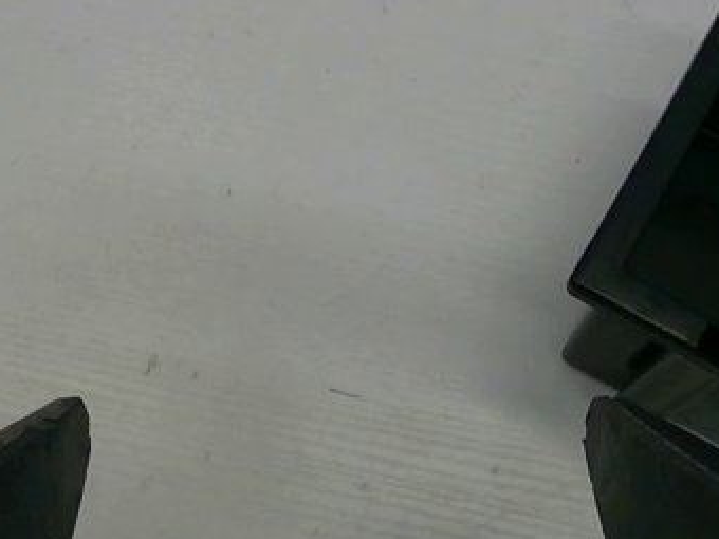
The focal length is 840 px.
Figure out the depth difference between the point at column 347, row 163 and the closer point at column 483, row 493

Around 4.3 cm deeper.

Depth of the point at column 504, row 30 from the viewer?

The point at column 504, row 30 sits about 30.2 cm away.

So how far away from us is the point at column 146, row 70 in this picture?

30.4 cm from the camera.

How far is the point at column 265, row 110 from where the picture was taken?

Its depth is about 29.4 cm.

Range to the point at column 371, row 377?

Approximately 25.6 cm.

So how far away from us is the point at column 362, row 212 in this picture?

27.8 cm.

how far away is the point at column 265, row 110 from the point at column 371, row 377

10.3 cm

